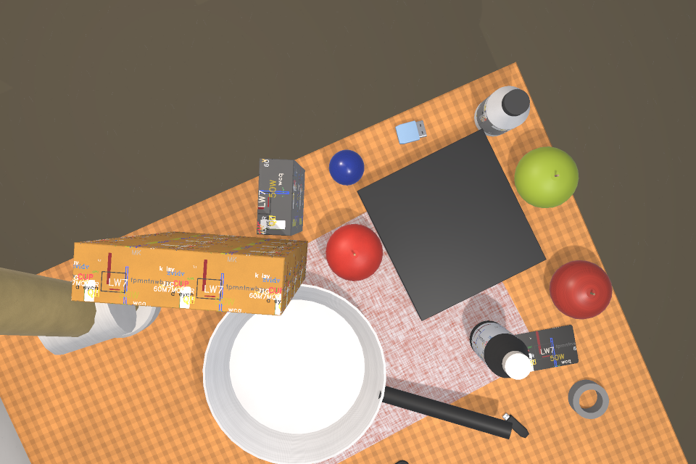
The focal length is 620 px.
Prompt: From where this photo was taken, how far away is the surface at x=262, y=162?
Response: 67.1 centimetres

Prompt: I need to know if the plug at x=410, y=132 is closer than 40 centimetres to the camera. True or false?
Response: false

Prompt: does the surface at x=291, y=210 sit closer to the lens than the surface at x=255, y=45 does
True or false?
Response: true

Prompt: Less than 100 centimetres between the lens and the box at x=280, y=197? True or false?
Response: true

